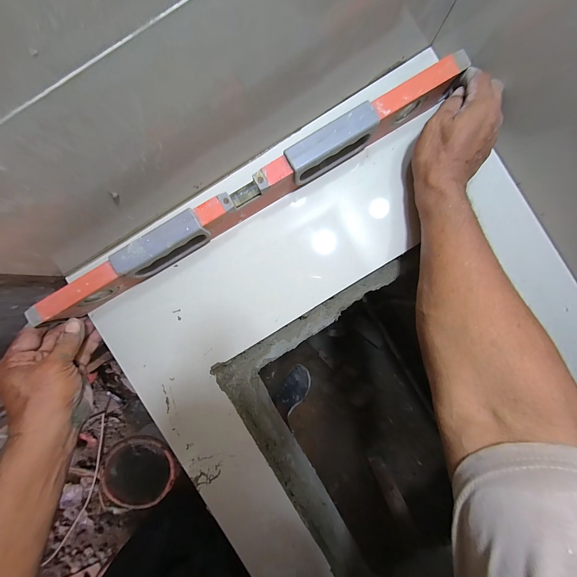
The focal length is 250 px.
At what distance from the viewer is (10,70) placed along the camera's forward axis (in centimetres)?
13.6

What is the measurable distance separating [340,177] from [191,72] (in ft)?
0.684

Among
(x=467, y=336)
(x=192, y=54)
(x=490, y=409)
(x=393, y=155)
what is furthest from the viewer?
(x=393, y=155)

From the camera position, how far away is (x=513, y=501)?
0.152 meters

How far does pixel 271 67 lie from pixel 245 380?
1.401 ft

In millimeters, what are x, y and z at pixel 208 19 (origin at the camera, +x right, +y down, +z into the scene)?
(-85, -285, 260)

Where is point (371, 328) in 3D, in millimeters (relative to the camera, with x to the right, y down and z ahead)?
(413, 197, 1213)

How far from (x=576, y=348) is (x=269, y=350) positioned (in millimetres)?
438

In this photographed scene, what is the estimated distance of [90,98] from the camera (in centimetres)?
16.7

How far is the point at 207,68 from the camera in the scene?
27.3 cm

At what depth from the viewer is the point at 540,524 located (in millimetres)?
139

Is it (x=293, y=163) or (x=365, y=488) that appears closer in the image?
(x=293, y=163)

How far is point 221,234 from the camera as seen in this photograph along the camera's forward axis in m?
0.342

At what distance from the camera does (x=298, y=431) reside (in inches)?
45.94

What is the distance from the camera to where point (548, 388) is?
184 millimetres

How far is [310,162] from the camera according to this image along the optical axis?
11.30 inches

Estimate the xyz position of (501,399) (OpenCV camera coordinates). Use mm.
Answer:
(171, 90, 198)

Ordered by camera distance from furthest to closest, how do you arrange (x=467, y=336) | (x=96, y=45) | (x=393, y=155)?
(x=393, y=155)
(x=467, y=336)
(x=96, y=45)

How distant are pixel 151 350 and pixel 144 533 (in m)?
0.472

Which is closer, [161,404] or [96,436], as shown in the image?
[161,404]

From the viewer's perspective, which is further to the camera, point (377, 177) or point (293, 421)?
point (293, 421)

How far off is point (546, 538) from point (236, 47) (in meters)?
0.487

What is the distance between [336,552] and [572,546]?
363mm
